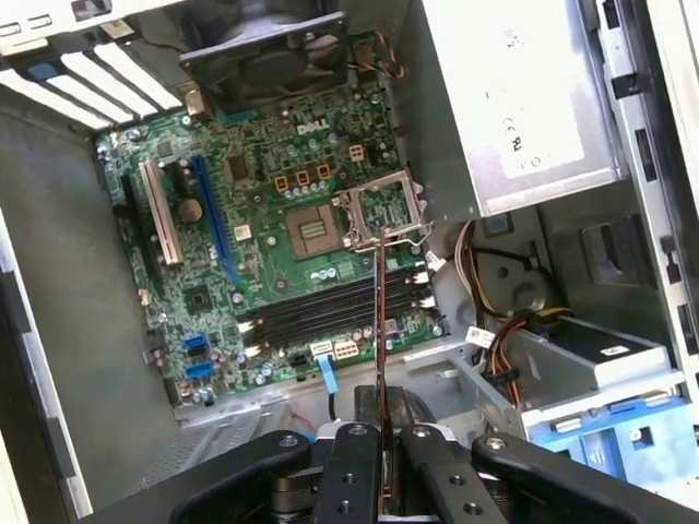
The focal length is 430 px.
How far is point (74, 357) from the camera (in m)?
0.273
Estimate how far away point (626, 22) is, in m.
0.211
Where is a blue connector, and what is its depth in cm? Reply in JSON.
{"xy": [202, 370], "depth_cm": 36.5}
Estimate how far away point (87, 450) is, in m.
0.260
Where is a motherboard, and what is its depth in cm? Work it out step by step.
Position in the image: (251, 213)
Edge pixels: (133, 272), (424, 204)
Apparent span = sqrt((424 - 133)^2 + (272 - 204)^2) = 299 px
Actual span: about 24.9 cm
Distance = focal length * actual span / apparent span = 430 * 24.9 / 299 = 35.8 cm
